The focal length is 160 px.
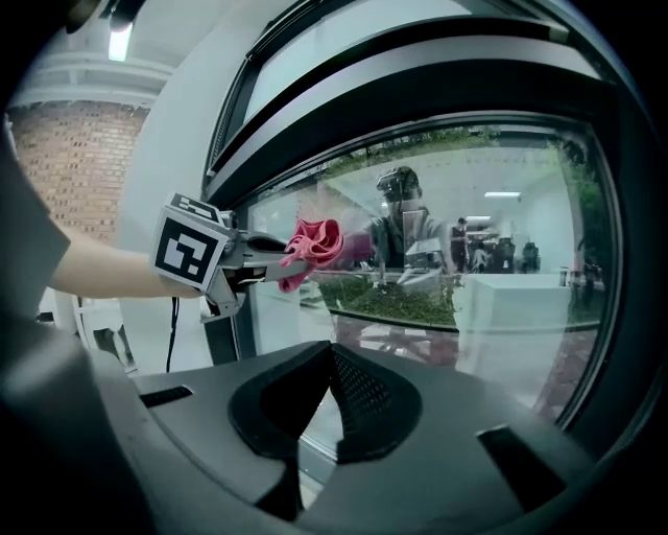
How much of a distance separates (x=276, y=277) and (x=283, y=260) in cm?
2.5

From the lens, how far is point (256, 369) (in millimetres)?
63

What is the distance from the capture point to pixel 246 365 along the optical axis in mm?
65

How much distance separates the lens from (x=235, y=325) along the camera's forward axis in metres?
0.514

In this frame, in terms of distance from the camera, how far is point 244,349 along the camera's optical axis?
540 mm

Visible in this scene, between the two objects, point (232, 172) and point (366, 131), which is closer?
point (366, 131)

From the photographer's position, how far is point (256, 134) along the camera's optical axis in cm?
22.5

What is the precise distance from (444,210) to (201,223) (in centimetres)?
29.4

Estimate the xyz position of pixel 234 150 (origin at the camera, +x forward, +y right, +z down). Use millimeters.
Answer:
(298, -237, -277)

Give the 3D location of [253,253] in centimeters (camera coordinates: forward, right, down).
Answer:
(17.9, -9.5, -1.3)

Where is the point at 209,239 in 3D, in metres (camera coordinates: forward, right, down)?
(0.116, -0.107, -0.021)

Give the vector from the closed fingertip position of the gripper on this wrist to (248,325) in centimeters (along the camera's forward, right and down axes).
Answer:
(45.5, -32.2, 19.2)

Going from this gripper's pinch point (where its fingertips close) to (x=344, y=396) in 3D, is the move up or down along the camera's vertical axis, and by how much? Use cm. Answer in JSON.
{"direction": "down", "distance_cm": 3.1}

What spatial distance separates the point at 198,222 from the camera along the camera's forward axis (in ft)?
0.355

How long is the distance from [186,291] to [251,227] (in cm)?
40.9

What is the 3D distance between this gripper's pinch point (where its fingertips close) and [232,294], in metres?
0.115

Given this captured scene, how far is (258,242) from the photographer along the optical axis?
21.5 cm

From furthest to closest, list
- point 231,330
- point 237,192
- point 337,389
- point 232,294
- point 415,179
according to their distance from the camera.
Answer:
1. point 231,330
2. point 237,192
3. point 415,179
4. point 232,294
5. point 337,389

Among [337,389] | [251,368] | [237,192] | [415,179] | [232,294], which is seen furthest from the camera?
[237,192]

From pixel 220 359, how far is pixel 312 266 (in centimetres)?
59.1

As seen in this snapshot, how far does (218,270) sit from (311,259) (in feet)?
0.344

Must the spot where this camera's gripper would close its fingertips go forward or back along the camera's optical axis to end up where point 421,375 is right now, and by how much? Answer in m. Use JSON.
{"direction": "back", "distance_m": 0.050}

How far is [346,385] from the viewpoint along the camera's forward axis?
8.2cm

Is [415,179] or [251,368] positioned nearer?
[251,368]

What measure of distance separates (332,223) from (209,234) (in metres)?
0.135

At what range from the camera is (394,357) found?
76mm

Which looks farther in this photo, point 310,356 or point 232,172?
point 232,172
